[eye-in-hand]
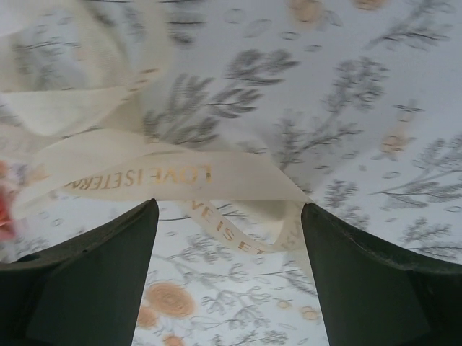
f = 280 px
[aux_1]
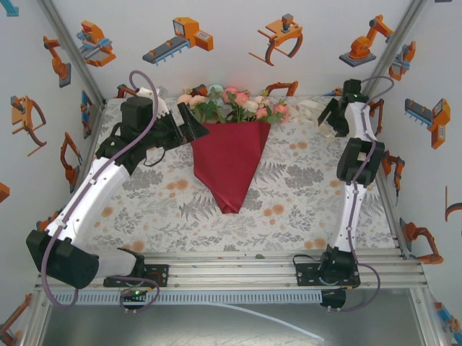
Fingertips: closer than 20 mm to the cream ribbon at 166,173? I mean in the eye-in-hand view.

no

